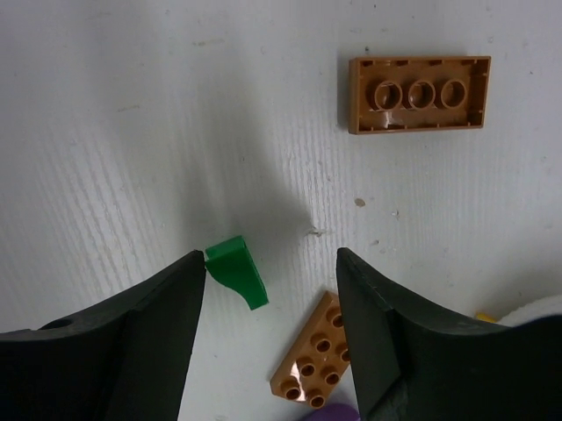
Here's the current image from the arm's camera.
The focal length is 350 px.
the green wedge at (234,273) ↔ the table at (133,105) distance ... 83 millimetres.
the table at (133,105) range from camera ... 143 millimetres.
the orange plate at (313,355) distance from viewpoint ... 183 millimetres.
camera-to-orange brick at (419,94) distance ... 156 millimetres.
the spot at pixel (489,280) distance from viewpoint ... 203 millimetres.
